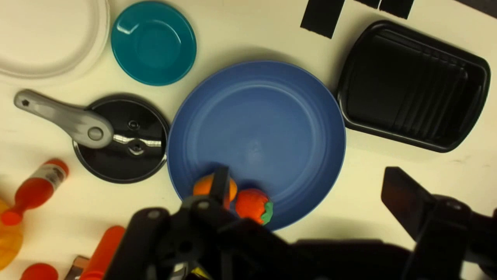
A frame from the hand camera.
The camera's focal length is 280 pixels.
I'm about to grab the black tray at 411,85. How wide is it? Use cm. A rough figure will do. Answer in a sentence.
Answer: The black tray at 411,85 measures 16 centimeters across.
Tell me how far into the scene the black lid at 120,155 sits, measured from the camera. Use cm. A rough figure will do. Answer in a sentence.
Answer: Relative to the camera, the black lid at 120,155 sits at a depth of 38 centimeters.
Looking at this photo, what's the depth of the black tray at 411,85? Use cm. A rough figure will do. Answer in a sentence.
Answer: From where the picture was taken, the black tray at 411,85 is about 45 centimeters away.
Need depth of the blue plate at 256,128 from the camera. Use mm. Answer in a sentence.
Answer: In this image, the depth of the blue plate at 256,128 is roughly 411 millimeters.
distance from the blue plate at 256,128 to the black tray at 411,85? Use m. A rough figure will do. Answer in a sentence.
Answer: In the real scene, the blue plate at 256,128 and the black tray at 411,85 are separated by 0.26 meters, point to point.
